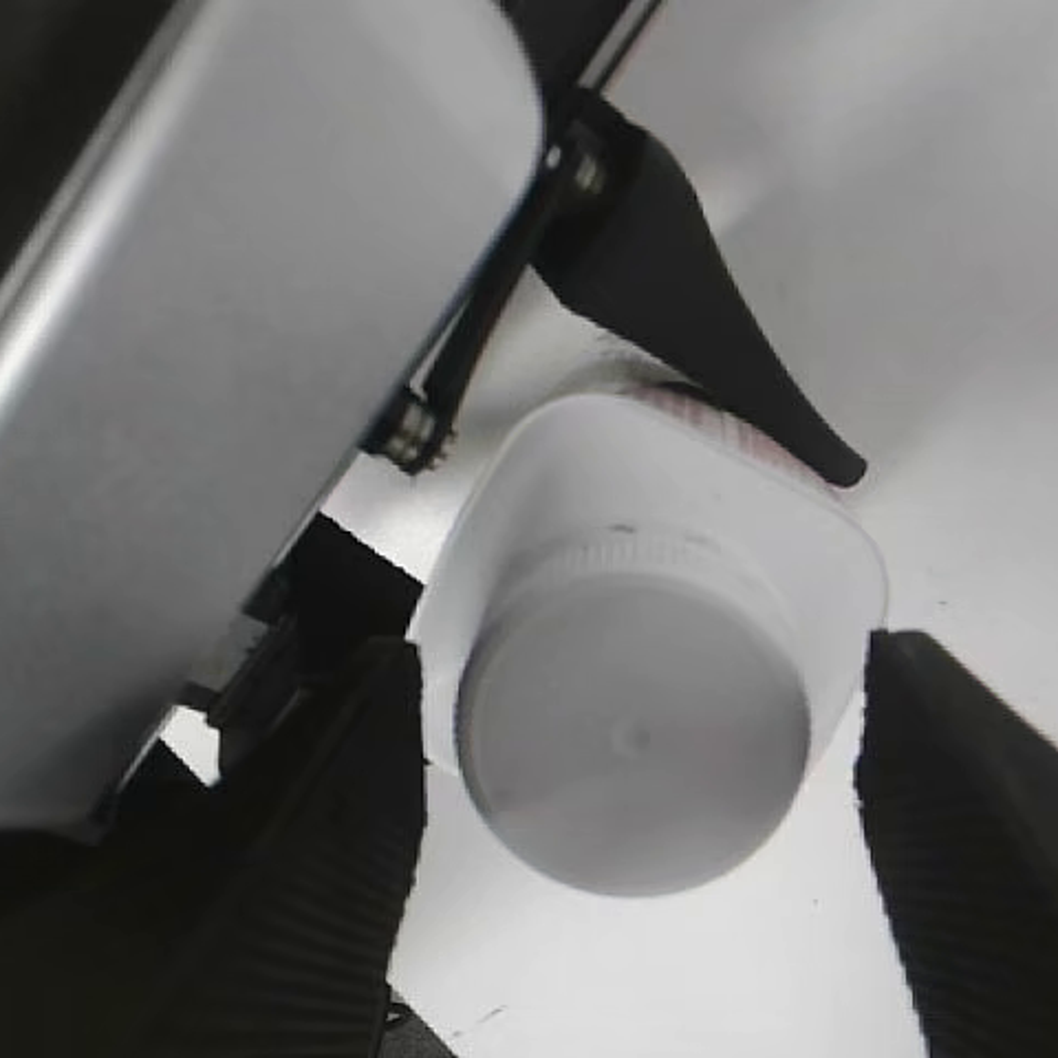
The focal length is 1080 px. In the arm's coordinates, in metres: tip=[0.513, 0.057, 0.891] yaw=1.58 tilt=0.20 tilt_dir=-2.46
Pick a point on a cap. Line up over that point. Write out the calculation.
Cap: at (627, 741)
Spot straight below the gripper: (644, 715)
Gap right in the image ≈ -0.002 m
Gap up in the image ≈ -0.003 m
Image right, in the arm's axes = (cos(yaw), sin(yaw)) = (cos(1.58), sin(1.58)) = (-0.009, 1.000)
Image up, in the arm's axes = (-sin(yaw), cos(yaw)) = (-1.000, -0.009)
Move = gap right × image right + gap up × image up = -0.002 × (-0.009, 1.000) + (-0.003) × (-1.000, -0.009) = (0.003, -0.002) m
Goal = tip + move = (0.513, 0.057) + (0.003, -0.002) = (0.516, 0.055) m
Distance to move = √(0.003² + (-0.002)²) = 0.004 m
Lined up before the move (within 0.02 m)? 0.004 < 0.02, so yes
